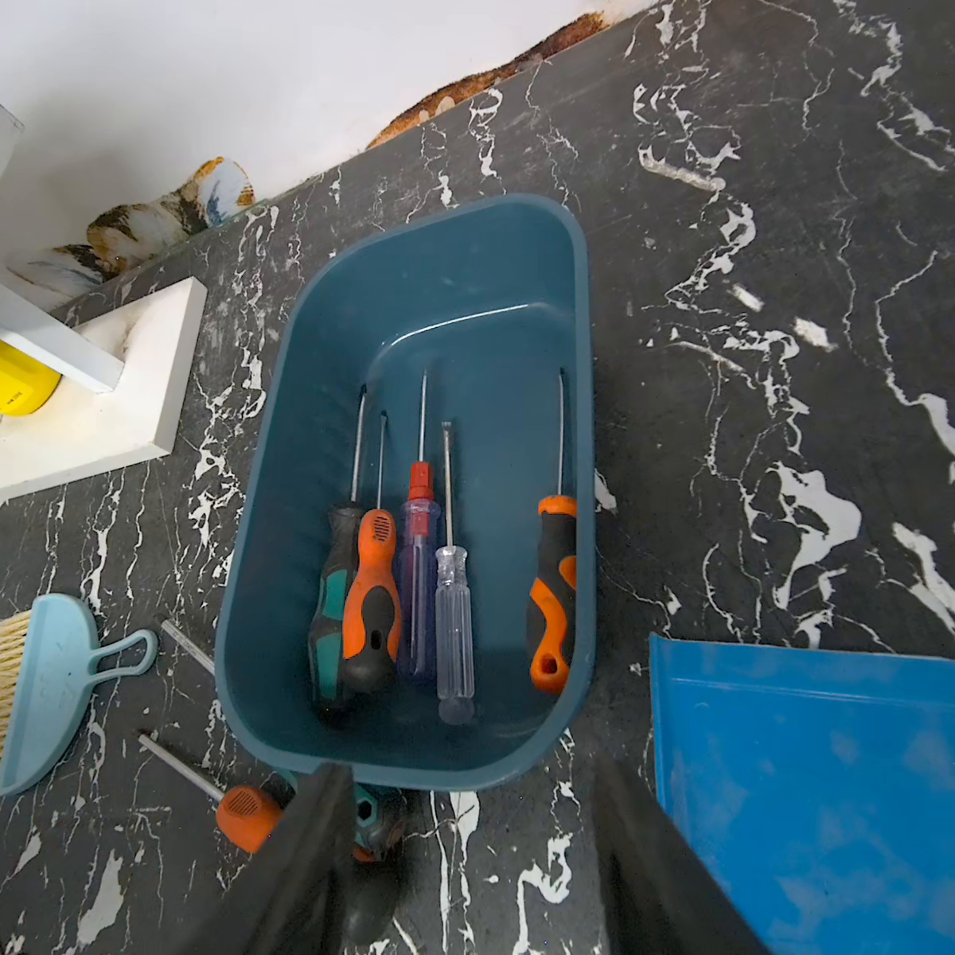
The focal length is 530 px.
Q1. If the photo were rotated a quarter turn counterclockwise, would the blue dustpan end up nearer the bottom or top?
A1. top

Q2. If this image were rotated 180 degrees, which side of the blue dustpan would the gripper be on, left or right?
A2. right

